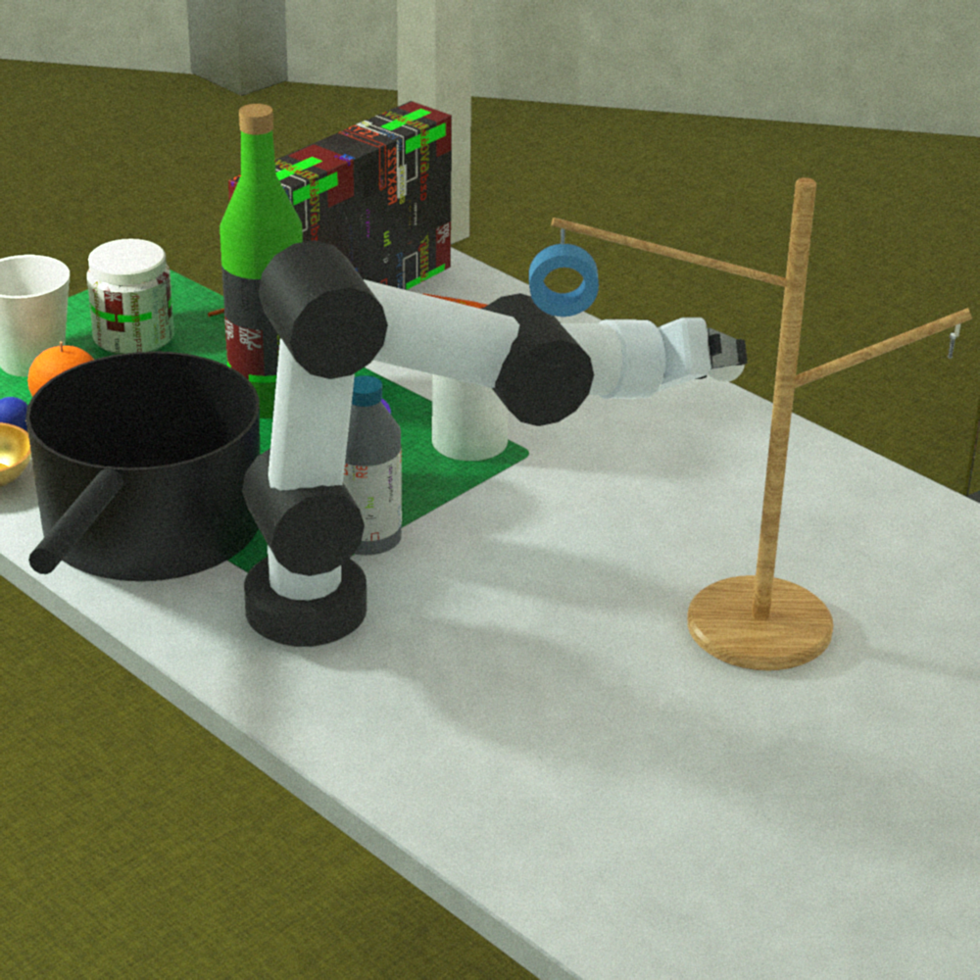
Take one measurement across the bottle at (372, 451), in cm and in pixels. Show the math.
Physical size ≈ 16.1 cm
Edges: (372, 376), (372, 554)
Size in the image = 554 − 376 = 178 px
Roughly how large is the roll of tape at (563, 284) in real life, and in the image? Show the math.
Physical size ≈ 5.5 cm
Edges: (563, 244), (563, 316)
Size in the image = 316 − 244 = 72 px
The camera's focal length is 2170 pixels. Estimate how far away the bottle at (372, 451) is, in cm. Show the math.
Depth = focal length × physical size ÷ size in the image = 2170 × 16.1 ÷ 178 = 196.3 cm
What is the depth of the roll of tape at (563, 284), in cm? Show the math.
Depth = focal length × physical size ÷ size in the image = 2170 × 5.5 ÷ 72 = 165.8 cm
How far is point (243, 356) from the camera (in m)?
2.054
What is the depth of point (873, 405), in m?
3.893
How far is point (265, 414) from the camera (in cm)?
208.3
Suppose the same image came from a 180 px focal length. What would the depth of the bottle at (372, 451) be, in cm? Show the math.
Depth = focal length × physical size ÷ size in the image = 180 × 16.1 ÷ 178 = 16.3 cm
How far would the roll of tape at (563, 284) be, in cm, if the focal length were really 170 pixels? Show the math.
Depth = focal length × physical size ÷ size in the image = 170 × 5.5 ÷ 72 = 13.0 cm
